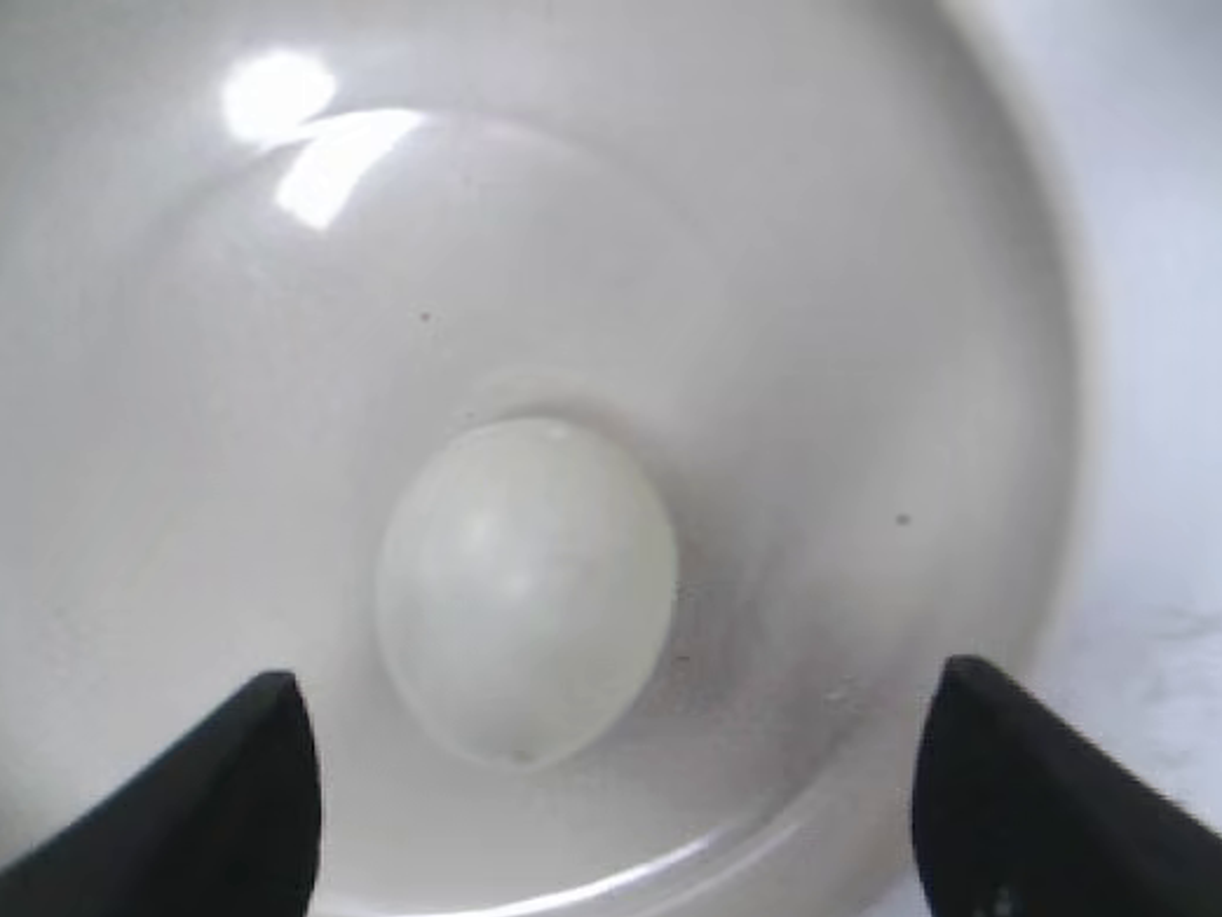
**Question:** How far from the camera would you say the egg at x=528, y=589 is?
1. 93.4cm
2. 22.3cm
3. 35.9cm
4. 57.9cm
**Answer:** 2

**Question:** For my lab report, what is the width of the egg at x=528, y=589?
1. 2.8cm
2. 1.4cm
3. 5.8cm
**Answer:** 3

